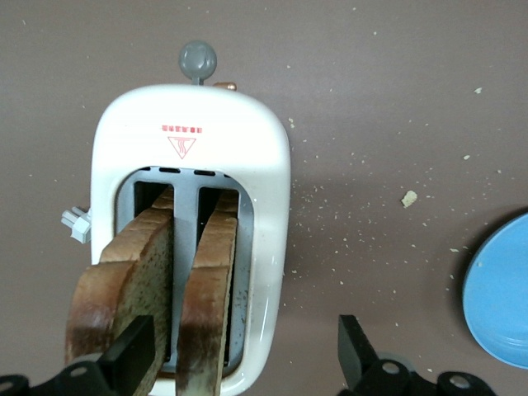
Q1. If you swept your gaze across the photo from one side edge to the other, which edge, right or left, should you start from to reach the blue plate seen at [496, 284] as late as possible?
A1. left

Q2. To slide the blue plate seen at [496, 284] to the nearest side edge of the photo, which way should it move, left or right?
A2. right

